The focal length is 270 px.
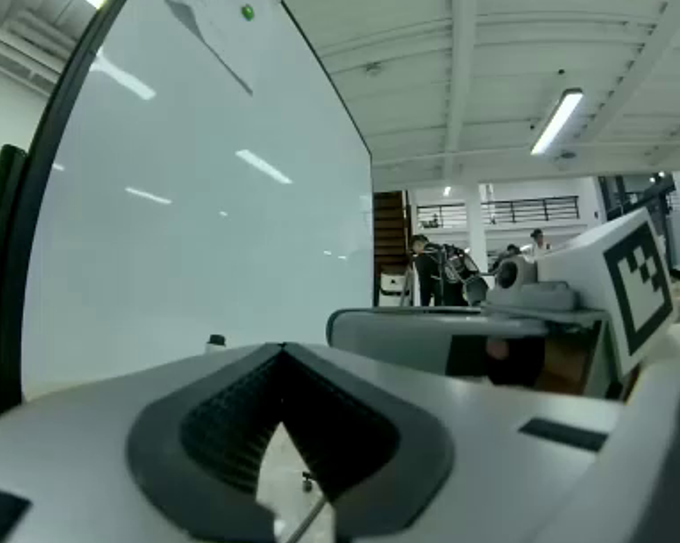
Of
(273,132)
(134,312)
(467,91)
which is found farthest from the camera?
(467,91)

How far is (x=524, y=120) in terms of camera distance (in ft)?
8.315

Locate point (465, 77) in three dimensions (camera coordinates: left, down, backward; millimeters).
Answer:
(-1172, -1596, -1921)

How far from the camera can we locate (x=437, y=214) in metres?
4.434

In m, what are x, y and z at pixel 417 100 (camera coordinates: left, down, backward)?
(-0.827, -1.621, -2.315)

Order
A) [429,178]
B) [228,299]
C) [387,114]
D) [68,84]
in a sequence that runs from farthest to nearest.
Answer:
[429,178] → [387,114] → [228,299] → [68,84]

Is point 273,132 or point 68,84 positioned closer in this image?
point 68,84

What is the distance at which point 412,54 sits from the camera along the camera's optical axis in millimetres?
1727

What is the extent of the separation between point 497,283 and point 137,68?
14.05 inches

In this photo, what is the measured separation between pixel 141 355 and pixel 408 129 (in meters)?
3.251

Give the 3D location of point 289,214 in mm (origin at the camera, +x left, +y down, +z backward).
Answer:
(91, -103, -475)

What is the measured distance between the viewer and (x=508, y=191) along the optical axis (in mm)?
4269

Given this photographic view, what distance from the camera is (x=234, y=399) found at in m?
0.080

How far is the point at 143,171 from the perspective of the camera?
0.640 ft

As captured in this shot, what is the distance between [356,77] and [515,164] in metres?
2.909

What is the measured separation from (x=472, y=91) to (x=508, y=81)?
0.346 m

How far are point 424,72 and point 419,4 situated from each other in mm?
690

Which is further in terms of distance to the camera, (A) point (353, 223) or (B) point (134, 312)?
(A) point (353, 223)

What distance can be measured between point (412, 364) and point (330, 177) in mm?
623

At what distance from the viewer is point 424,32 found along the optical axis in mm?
1505

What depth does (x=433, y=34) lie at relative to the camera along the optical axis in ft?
4.989

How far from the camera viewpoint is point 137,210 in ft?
0.644

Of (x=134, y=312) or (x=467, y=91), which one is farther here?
(x=467, y=91)
